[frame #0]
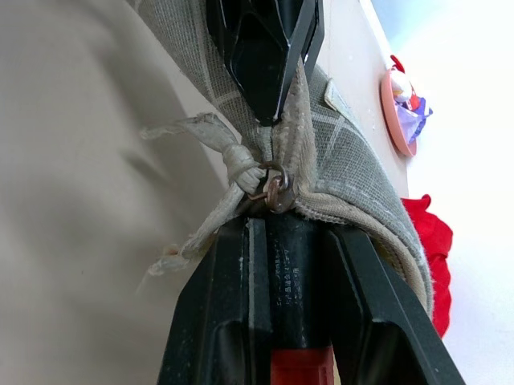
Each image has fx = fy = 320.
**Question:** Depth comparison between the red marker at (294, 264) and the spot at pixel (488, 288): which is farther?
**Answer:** spot at pixel (488, 288)

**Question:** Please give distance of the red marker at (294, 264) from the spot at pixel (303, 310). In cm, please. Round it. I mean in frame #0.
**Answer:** 1

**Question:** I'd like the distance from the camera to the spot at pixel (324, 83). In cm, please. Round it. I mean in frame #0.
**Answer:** 11

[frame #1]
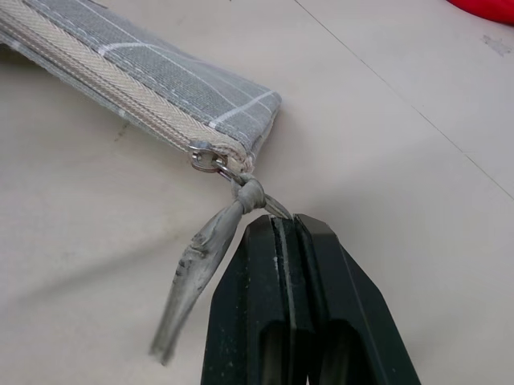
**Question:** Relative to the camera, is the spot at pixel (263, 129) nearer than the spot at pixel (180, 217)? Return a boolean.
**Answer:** true

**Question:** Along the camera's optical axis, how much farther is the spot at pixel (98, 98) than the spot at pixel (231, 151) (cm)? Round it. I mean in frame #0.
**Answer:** 6

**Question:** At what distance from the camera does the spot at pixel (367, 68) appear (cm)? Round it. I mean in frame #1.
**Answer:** 25

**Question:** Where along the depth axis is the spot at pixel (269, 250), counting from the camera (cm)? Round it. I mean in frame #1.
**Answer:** 7

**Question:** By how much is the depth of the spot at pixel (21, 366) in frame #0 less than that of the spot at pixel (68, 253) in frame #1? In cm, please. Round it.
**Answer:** 4

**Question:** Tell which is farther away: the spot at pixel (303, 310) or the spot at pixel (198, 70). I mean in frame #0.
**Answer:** spot at pixel (198, 70)

